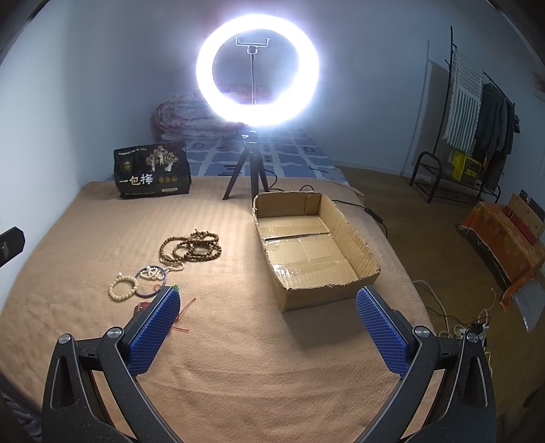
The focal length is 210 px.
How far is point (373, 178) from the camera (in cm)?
165.1
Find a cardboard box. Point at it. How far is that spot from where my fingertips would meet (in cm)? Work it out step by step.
Where the fingertips would meet: at (269, 284), depth: about 12.9 cm
Cardboard box: at (320, 262), depth: about 38.0 cm
Ahead = object depth - fingertip depth = 38.0 - 12.9 = 25.1 cm
Right of the fingertips: about 9.7 cm
Down from the fingertips: about 3.0 cm
Straight-line distance = sqrt(ahead^2 + right^2 + down^2) = sqrt(25.1^2 + 9.7^2 + 3.0^2) = 27.1 cm
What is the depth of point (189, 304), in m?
0.295
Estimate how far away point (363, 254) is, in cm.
34.3
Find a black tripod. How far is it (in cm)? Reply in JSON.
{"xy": [250, 151], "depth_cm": 46.3}
